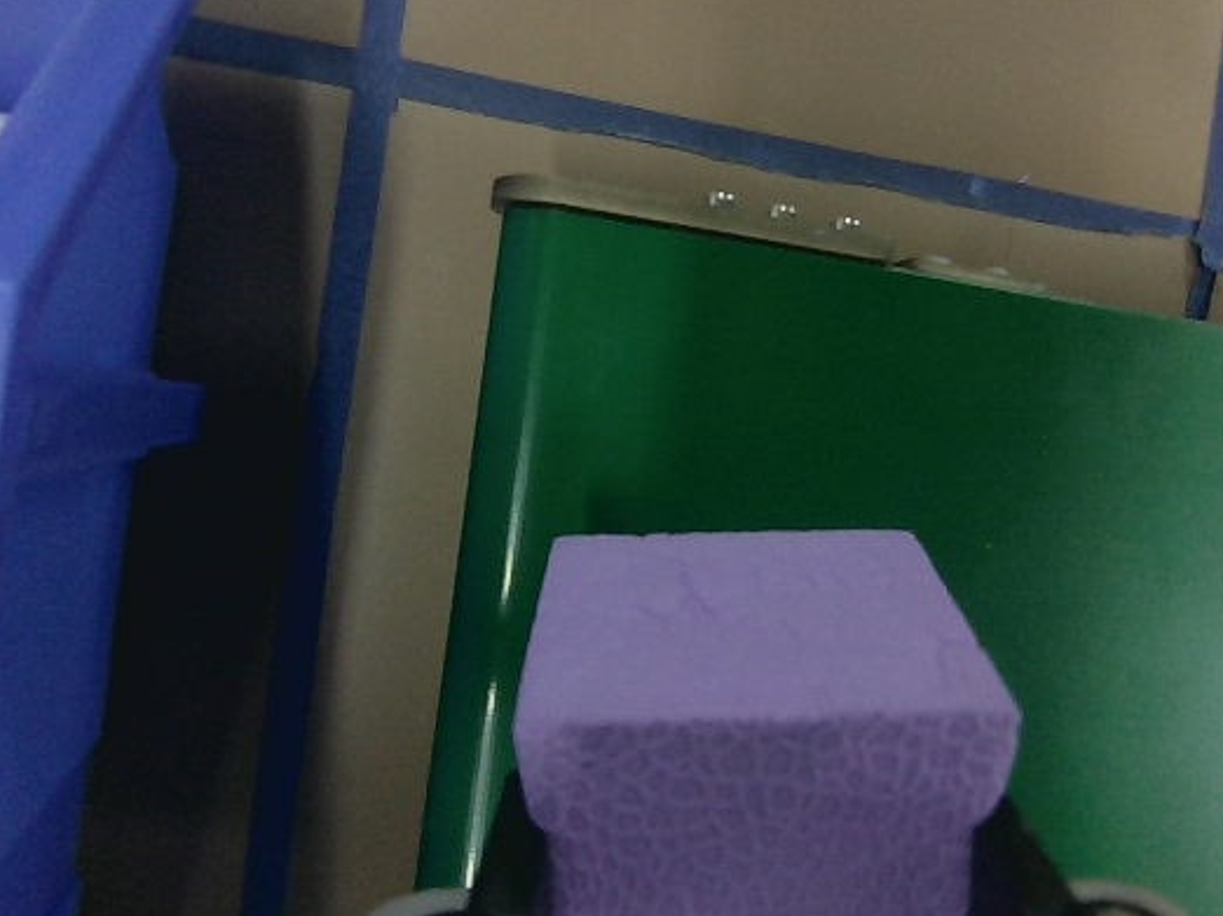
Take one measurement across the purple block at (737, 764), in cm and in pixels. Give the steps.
Real size: about 5.9 cm
Edges: (521, 764), (1010, 764)
Size in the image = 1010 - 521 = 489 px
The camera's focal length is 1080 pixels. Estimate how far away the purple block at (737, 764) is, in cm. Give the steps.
Depth = focal length * real size / size in the image = 1080 * 5.9 / 489 = 13.0 cm
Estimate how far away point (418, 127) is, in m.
0.27
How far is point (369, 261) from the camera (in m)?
0.27
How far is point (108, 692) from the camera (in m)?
0.26
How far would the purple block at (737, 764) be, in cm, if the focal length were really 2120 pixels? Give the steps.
Depth = focal length * real size / size in the image = 2120 * 5.9 / 489 = 25.6 cm
